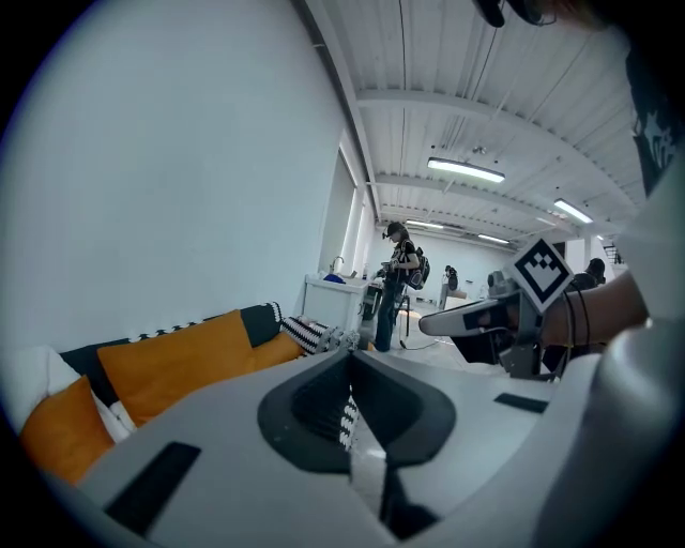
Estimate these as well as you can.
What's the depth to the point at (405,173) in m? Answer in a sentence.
I'd estimate 2.716 meters.
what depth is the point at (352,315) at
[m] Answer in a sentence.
It's 1.308 meters away.
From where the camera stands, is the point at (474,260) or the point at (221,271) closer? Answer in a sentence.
The point at (221,271) is nearer.
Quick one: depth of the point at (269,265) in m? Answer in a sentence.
I'd say 0.928 meters.
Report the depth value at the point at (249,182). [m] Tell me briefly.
Looks like 0.663 meters.
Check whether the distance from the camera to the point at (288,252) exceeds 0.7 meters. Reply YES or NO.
YES
